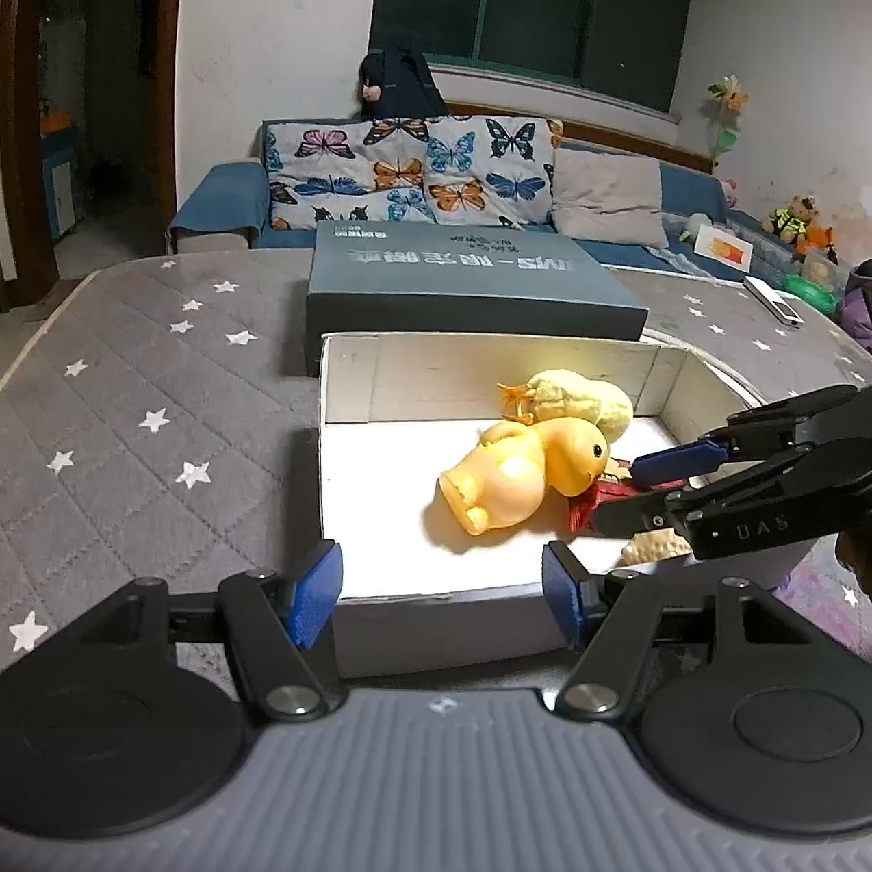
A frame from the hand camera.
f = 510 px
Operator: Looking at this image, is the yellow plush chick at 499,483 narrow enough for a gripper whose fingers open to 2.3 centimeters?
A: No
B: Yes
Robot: A: No
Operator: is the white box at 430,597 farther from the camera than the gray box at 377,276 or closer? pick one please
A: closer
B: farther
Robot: A: closer
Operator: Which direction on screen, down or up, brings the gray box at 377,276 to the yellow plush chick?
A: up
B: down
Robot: B: down
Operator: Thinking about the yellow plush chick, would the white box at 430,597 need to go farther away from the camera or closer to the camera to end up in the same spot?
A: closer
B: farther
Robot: B: farther
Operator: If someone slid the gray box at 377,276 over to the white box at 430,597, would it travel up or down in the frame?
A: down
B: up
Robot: A: down
